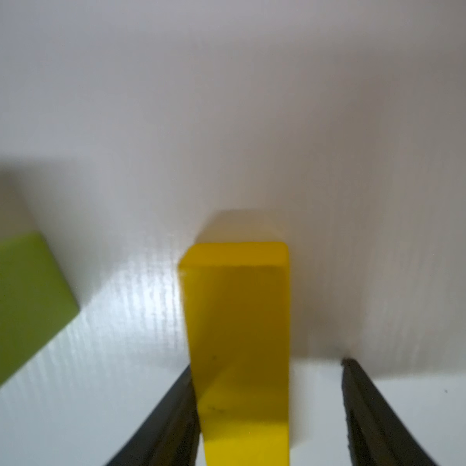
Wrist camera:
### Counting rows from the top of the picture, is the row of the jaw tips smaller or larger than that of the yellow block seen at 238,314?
larger

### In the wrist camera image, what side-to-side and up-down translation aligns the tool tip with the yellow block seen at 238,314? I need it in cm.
left by 0.9 / up by 3.8

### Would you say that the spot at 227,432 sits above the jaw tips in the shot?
no

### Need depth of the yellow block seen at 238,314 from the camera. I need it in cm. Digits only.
7.0

